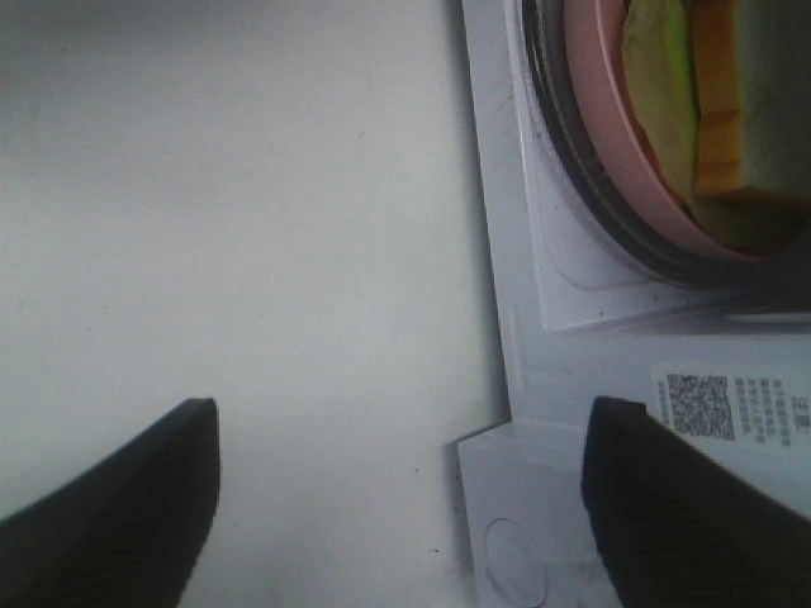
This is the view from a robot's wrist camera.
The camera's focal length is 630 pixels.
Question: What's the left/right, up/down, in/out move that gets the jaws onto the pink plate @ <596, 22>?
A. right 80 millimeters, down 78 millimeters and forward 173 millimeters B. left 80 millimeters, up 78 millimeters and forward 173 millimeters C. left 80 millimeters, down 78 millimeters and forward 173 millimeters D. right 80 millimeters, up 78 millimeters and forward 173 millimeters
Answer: D. right 80 millimeters, up 78 millimeters and forward 173 millimeters

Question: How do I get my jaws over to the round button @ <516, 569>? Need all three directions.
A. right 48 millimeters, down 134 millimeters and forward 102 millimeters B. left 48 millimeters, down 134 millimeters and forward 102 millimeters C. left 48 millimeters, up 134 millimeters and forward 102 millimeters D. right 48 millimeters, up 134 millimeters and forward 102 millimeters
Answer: A. right 48 millimeters, down 134 millimeters and forward 102 millimeters

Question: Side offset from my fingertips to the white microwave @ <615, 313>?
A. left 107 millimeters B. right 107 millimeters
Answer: B. right 107 millimeters

